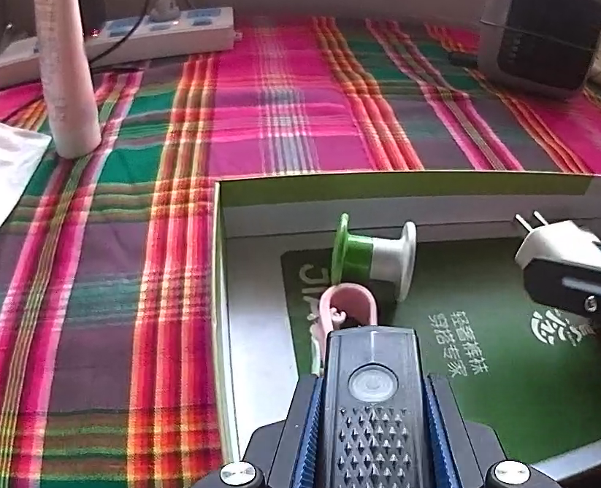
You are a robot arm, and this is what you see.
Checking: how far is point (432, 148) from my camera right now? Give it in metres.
About 0.285 metres.

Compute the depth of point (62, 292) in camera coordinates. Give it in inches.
About 7.5 inches.

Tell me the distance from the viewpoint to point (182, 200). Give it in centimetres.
About 23.6 centimetres.

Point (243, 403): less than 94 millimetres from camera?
No.

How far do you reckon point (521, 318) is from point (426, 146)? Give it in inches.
About 5.6 inches.

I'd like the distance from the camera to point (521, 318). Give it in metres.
About 0.184 metres.

